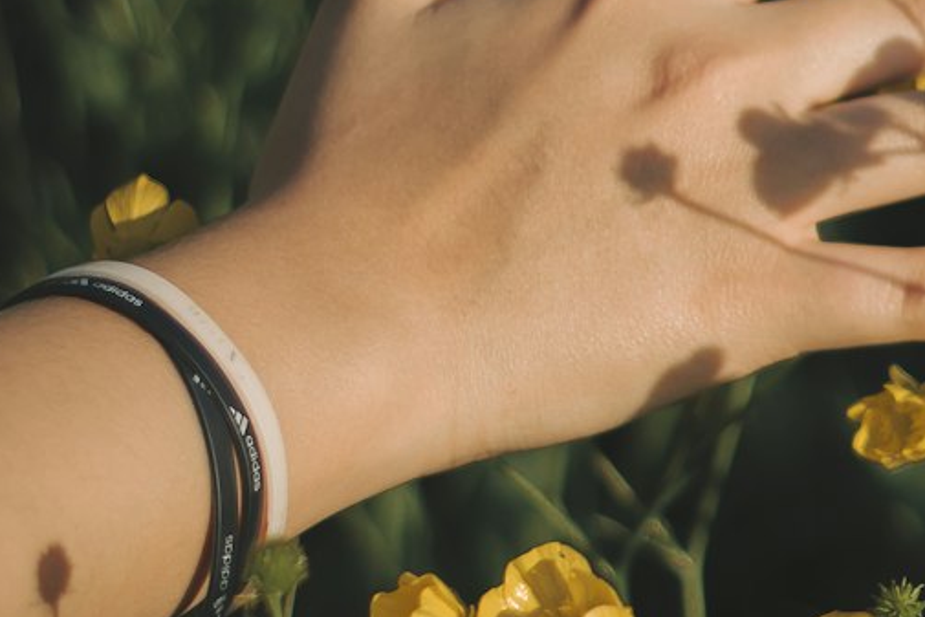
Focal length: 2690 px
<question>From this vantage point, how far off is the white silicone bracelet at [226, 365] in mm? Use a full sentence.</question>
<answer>The white silicone bracelet at [226, 365] has a depth from the camera of 399 mm.</answer>
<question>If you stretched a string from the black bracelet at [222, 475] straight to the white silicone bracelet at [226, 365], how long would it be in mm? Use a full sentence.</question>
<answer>The black bracelet at [222, 475] and the white silicone bracelet at [226, 365] are 17 mm apart.</answer>
